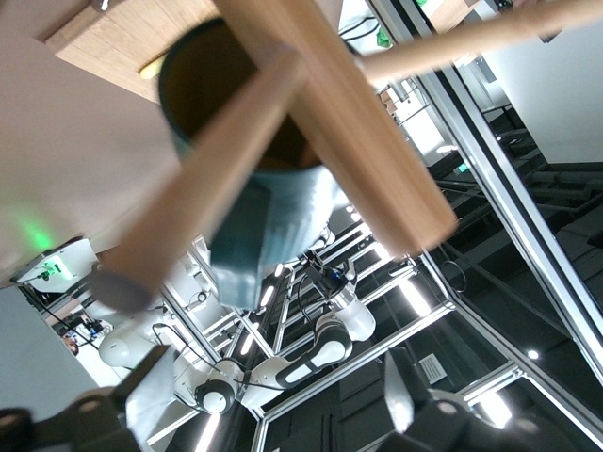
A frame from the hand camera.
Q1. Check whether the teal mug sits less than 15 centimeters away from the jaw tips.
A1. yes

